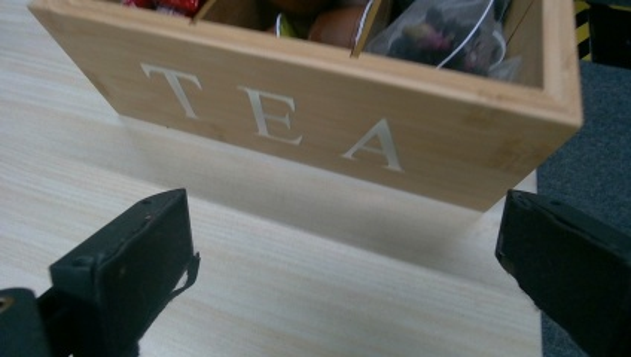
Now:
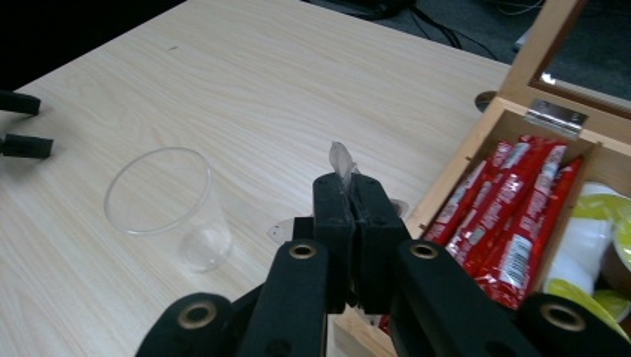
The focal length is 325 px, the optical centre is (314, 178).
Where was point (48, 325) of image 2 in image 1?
out of view
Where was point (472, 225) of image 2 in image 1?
out of view
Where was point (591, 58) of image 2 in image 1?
out of view
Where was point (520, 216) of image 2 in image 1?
out of view
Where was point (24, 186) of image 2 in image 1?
out of view
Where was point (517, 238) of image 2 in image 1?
out of view
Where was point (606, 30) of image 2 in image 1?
out of view
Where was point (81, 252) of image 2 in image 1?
out of view
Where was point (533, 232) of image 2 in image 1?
out of view
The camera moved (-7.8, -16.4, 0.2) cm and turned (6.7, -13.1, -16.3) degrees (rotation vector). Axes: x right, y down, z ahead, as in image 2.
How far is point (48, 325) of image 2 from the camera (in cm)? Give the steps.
Match in image 1: out of view, so can't triangulate
Depth ≈ 25.6 cm
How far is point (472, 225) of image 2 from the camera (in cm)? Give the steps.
Match in image 1: out of view, so can't triangulate
Depth ≈ 19.7 cm
